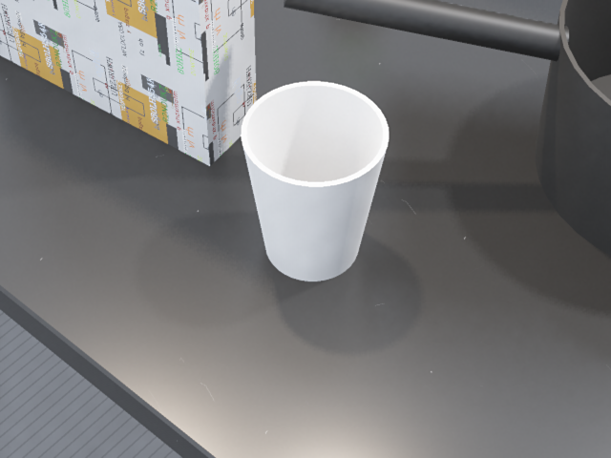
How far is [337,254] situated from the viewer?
737mm

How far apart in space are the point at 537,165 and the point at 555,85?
0.079 meters

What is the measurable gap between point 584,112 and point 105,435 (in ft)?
3.185

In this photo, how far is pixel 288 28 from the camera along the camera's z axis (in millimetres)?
912

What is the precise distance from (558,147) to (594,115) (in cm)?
5.5

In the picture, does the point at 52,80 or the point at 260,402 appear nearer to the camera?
the point at 260,402

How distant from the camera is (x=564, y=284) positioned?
2.487ft

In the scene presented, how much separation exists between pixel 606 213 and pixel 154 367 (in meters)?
0.290

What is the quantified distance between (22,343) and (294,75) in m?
0.872

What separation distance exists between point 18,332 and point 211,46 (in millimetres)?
978

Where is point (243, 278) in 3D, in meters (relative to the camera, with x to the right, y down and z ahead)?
(-0.038, 0.030, 0.758)

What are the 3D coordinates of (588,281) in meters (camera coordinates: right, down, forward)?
(0.176, 0.033, 0.760)

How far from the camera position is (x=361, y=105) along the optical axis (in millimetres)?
721

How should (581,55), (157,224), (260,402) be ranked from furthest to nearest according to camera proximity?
(581,55) → (157,224) → (260,402)

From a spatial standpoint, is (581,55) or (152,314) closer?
(152,314)

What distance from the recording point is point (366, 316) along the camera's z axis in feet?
2.430

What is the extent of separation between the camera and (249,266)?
0.764 m

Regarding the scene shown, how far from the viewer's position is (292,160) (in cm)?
76.0

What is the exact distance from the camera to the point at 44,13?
2.681 ft

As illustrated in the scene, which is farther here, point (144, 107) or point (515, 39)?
point (144, 107)

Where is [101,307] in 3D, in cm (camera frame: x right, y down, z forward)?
(-12.4, 4.8, 74.2)

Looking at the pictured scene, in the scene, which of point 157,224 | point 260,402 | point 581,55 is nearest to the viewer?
point 260,402

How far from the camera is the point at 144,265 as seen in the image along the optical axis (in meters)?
0.764
